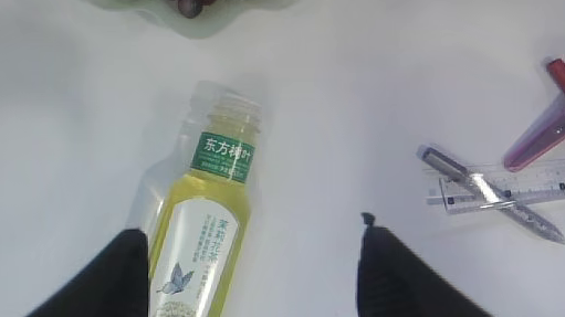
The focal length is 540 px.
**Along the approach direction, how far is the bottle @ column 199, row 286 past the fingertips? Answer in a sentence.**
The fingertips would draw level with the bottle @ column 199, row 286 after a forward move of 19 cm.

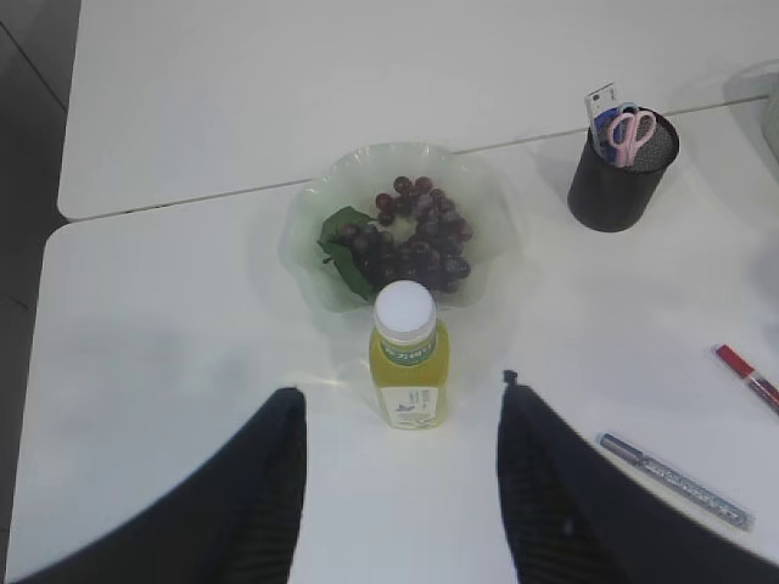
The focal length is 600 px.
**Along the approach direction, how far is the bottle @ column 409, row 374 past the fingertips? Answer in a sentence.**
The fingertips would draw level with the bottle @ column 409, row 374 after a forward move of 28 cm.

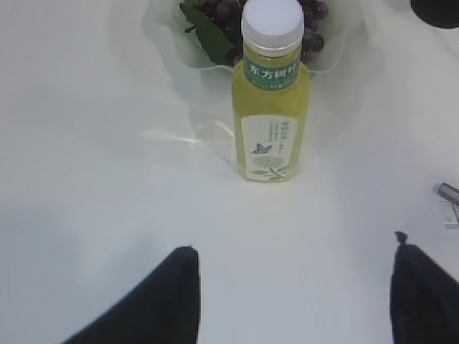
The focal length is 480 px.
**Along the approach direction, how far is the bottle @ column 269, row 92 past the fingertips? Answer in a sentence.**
The fingertips would draw level with the bottle @ column 269, row 92 after a forward move of 24 cm.

